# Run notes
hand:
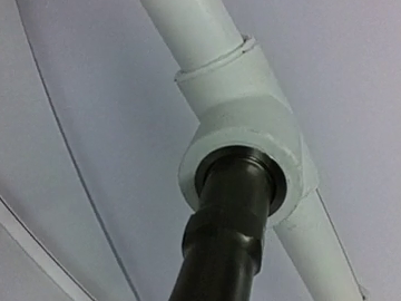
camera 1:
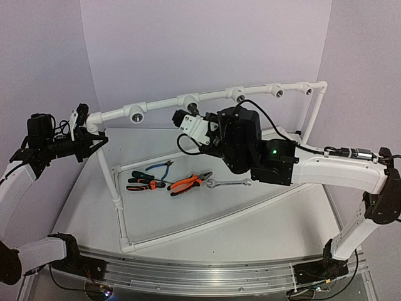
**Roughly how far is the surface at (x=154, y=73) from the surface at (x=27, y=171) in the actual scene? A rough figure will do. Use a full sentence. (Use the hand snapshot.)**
The real-world distance between the surface at (x=154, y=73) and the surface at (x=27, y=171) is approximately 25 centimeters.

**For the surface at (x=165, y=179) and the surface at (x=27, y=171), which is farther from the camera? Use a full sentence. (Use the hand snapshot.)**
Of the surface at (x=165, y=179) and the surface at (x=27, y=171), the one sitting further away is the surface at (x=165, y=179).

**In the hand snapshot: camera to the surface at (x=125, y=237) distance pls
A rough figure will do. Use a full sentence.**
Seen from the camera, the surface at (x=125, y=237) lies at a depth of 67 centimeters.

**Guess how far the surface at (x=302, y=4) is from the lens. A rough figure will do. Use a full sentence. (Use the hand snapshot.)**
The scene depth at the surface at (x=302, y=4) is 53 centimeters.

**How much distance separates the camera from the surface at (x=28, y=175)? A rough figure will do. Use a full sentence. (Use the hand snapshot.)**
The camera sees the surface at (x=28, y=175) at a depth of 53 centimeters.

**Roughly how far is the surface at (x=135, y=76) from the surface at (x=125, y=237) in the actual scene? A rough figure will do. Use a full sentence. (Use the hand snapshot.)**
Between the surface at (x=135, y=76) and the surface at (x=125, y=237), the distance is 28 centimeters.

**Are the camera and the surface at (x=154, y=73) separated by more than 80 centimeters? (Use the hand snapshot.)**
nope

